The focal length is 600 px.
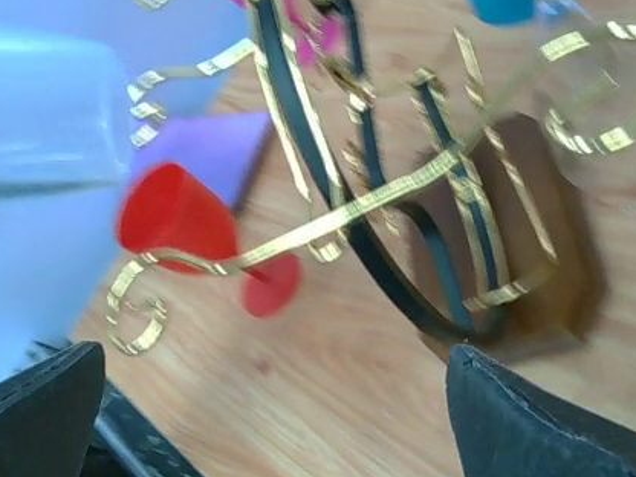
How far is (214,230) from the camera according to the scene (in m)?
0.49

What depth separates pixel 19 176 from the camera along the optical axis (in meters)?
0.22

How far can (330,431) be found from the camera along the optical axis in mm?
481

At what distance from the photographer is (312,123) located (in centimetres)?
24.1

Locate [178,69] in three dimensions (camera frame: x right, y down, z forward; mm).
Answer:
(-199, -239, 854)

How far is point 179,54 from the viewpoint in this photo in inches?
33.48

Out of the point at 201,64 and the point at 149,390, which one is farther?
the point at 201,64

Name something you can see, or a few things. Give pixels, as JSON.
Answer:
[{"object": "rack", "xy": [425, 223]}]

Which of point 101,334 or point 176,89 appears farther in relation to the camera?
point 176,89

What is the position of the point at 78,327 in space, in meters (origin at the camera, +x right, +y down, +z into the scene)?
(-0.321, 0.120, 0.780)

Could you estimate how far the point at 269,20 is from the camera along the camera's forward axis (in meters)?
0.26

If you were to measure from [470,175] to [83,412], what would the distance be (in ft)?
1.29

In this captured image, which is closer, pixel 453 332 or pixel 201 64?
pixel 453 332

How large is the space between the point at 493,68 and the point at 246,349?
1.163 feet

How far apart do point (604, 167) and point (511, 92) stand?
0.376 ft

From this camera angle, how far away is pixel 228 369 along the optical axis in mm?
583

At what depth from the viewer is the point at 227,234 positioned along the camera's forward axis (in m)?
0.50

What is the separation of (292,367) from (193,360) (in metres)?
0.14
